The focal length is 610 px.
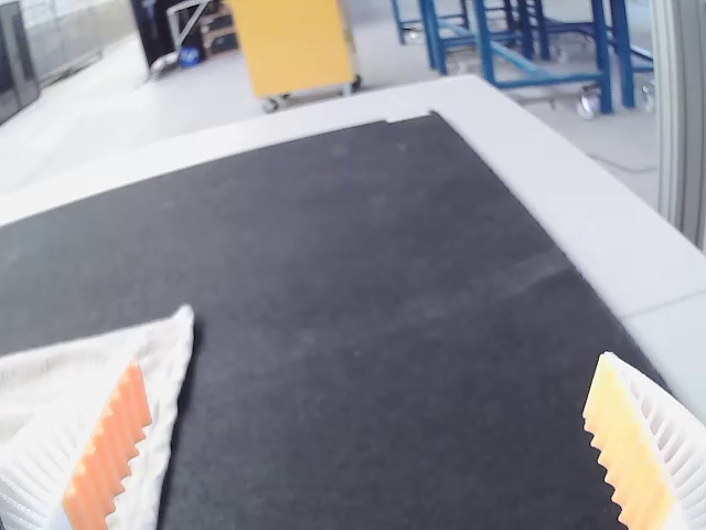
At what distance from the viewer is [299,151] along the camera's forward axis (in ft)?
2.760

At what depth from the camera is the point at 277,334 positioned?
0.470 m

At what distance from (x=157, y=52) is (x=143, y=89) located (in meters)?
0.994

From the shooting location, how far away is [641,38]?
402.2cm

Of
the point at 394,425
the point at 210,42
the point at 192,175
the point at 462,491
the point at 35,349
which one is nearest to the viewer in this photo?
the point at 462,491

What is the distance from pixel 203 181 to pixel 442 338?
19.91 inches

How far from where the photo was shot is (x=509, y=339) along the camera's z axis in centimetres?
41.4

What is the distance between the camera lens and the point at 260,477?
34.4 cm

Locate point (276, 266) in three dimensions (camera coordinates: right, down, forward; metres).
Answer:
(-0.079, -0.011, 0.563)

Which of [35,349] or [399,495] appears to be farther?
[35,349]

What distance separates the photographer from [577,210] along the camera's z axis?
1.857 feet

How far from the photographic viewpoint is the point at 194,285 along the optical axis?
0.563 meters

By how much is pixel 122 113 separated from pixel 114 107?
0.450 meters

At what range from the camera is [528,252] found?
1.661 ft

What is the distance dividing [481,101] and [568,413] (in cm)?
69.5

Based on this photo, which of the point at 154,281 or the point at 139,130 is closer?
the point at 154,281

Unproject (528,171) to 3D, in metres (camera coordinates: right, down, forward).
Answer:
(0.190, -0.121, 0.660)

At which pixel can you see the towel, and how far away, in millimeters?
[154,354], 467 millimeters
